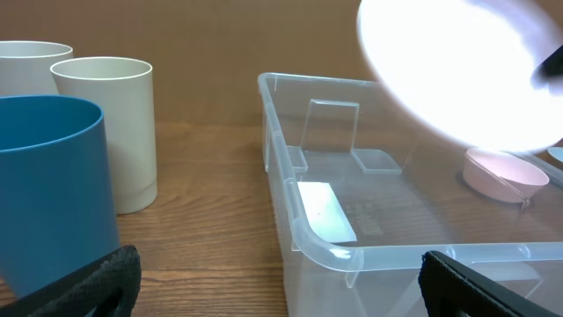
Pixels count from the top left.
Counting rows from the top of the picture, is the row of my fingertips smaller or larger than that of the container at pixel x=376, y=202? larger
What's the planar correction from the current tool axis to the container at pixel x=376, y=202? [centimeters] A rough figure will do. 13 centimeters to the right, then 17 centimeters down
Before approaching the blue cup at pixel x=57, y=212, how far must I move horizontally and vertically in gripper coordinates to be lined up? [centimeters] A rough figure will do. 15 centimeters to the left, then 4 centimeters down
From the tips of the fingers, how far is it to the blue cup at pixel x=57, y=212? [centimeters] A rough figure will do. around 18 centimeters
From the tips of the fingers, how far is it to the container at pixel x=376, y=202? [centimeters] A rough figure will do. around 35 centimeters
